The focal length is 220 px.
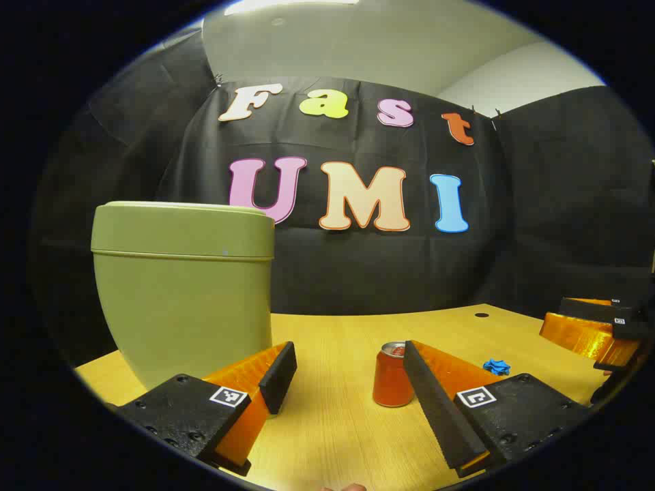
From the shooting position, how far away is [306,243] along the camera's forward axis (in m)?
0.731

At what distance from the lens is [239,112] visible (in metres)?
0.739

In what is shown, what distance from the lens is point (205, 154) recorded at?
0.719 meters

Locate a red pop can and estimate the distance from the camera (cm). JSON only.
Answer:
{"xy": [392, 375], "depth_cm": 21.0}

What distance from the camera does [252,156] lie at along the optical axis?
72.8cm

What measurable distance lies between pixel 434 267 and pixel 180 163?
114.7 centimetres

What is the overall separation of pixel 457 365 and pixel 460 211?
33.38 inches

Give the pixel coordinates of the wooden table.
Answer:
(340,422)

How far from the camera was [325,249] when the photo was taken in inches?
28.90

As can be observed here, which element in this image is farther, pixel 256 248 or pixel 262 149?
pixel 262 149

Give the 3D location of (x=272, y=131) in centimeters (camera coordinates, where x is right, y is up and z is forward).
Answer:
(-23.6, 51.9, 74.1)

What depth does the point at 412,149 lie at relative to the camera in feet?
2.553

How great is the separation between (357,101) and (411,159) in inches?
16.46

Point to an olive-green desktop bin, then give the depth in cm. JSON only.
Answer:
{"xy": [183, 287], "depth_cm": 14.5}

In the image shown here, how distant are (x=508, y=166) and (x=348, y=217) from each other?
0.774 metres

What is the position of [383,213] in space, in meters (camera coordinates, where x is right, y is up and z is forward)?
(0.201, 0.131, 0.750)

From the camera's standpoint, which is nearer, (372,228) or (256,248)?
(256,248)

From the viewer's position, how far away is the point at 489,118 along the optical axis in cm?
68.9

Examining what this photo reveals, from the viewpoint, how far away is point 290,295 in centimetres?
72.1
